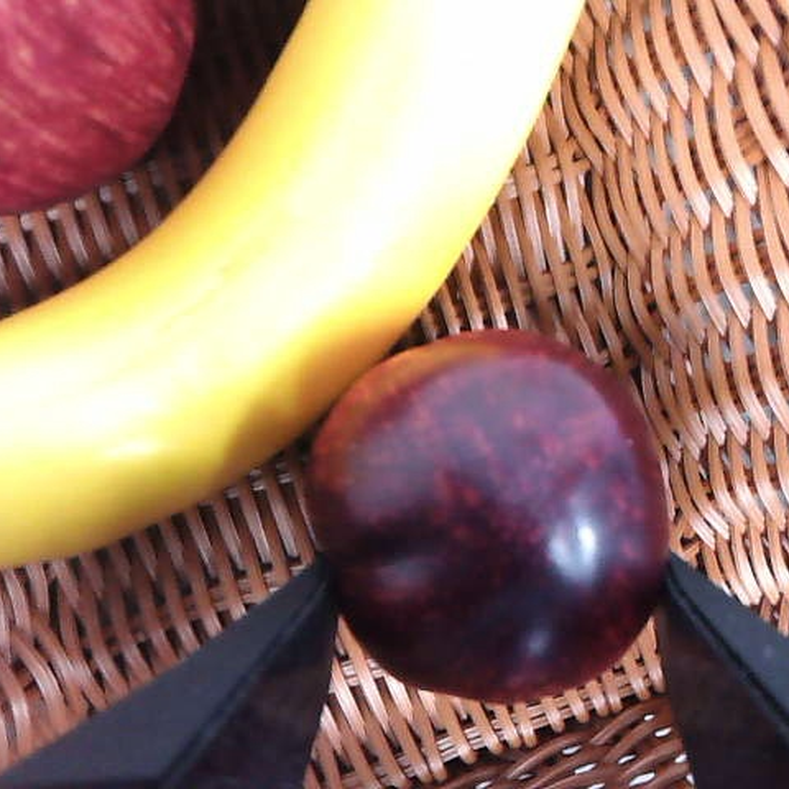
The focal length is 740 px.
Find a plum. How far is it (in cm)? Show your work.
Location: (487, 512)
Edges: (439, 339), (546, 695)
Size in the image = √((546 − 439)² + (695 − 339)²) = 372 px
Real size ≈ 5.5 cm
Depth = focal length × real size / size in the image = 740 × 5.5 / 372 = 10.9 cm
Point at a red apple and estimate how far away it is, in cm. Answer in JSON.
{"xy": [59, 84], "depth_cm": 10.5}
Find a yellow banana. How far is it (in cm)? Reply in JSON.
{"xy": [258, 314], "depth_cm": 11.4}
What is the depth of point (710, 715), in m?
0.095
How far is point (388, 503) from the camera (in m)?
0.102
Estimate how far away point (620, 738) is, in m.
0.160
